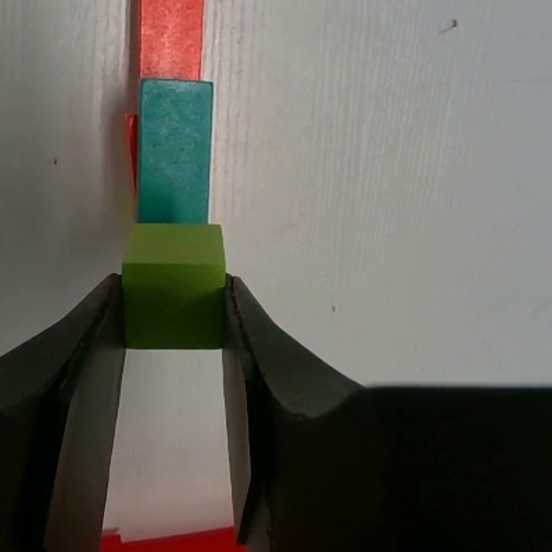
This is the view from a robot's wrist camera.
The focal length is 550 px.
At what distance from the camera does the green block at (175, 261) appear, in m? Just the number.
0.133
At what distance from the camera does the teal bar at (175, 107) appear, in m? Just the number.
0.187
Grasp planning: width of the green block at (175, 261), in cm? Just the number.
2.5
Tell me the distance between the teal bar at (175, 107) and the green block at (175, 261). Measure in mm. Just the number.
73
